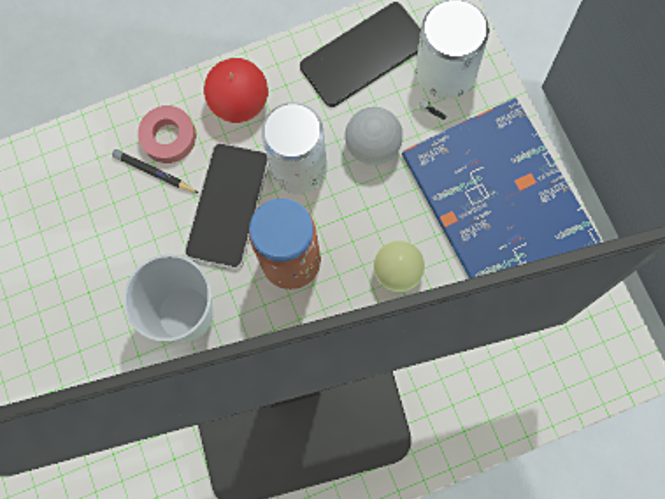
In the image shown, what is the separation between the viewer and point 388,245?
0.997 metres

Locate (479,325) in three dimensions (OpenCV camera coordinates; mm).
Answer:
(115, 59, 710)

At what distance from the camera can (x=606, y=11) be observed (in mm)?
1355

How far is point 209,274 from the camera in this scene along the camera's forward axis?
1.041 metres

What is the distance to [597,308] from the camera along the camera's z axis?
1.019m

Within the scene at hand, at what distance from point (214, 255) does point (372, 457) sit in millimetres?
284

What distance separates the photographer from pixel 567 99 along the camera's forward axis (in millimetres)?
1637

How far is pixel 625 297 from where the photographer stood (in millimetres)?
1021

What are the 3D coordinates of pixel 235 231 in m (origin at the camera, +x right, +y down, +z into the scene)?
(-0.110, -0.021, 1.044)

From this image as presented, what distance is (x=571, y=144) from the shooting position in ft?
5.609

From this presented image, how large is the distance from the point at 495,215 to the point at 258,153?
283mm

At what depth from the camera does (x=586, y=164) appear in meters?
1.672

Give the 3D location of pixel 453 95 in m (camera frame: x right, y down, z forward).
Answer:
(0.144, -0.182, 1.074)

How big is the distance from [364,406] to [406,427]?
0.164 ft

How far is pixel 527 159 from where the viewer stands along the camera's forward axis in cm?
104.8
